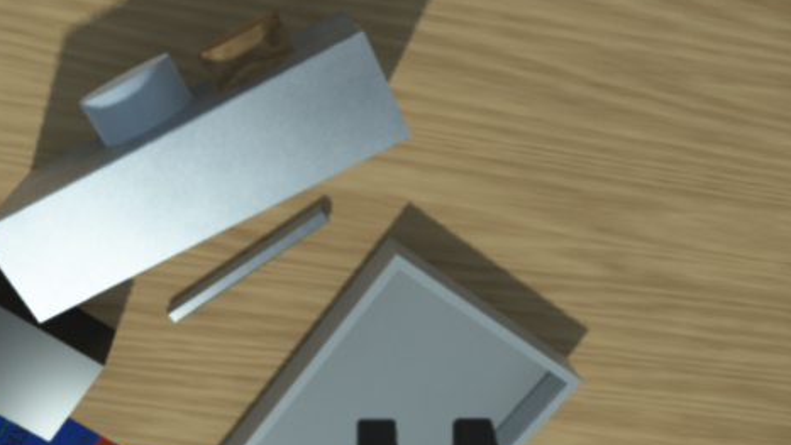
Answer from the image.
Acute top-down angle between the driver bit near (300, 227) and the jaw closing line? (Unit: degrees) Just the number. 33
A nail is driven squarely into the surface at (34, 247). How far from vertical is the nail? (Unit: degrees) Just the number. 0
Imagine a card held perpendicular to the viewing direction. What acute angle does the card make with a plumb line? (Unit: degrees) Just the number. 69
